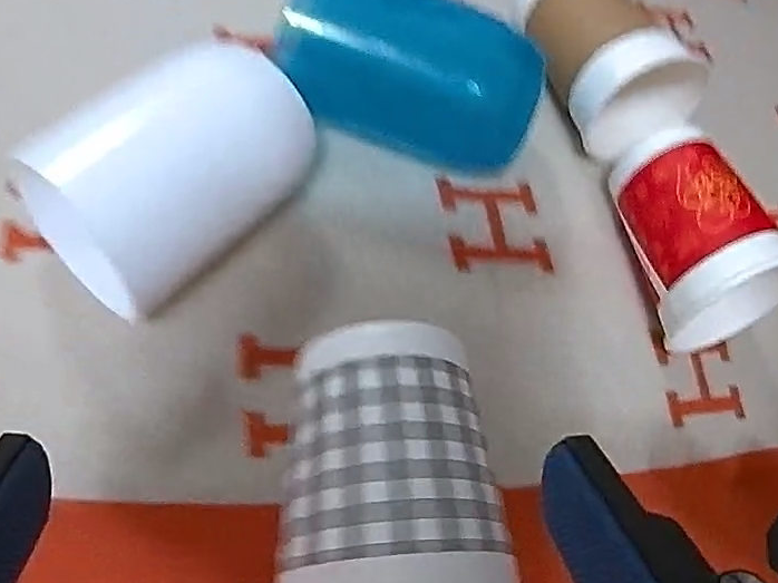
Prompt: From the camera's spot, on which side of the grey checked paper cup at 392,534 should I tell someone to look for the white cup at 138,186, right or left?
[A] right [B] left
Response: B

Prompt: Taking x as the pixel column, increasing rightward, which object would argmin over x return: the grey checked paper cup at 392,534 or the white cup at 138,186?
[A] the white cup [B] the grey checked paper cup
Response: A

